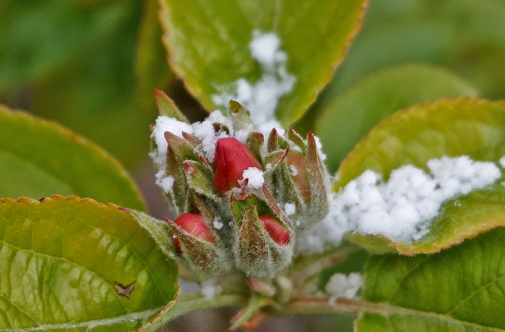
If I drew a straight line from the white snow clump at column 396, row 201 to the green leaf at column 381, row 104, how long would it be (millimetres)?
approximately 34 millimetres
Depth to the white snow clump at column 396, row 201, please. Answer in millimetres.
approximately 105 millimetres
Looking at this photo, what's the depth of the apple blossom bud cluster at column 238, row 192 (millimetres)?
approximately 86 millimetres
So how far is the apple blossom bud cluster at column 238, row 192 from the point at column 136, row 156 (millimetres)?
approximately 80 millimetres
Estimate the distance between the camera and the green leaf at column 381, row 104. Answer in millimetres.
approximately 134 millimetres
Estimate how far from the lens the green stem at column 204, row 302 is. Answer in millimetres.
approximately 104 millimetres
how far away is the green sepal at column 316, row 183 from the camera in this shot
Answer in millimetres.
approximately 91 millimetres
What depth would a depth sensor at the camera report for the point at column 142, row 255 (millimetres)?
approximately 98 millimetres
